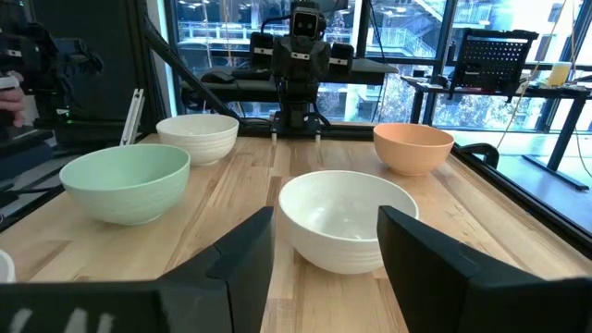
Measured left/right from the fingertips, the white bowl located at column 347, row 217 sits five centimetres right.
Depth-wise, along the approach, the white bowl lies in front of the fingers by twenty-four centimetres.
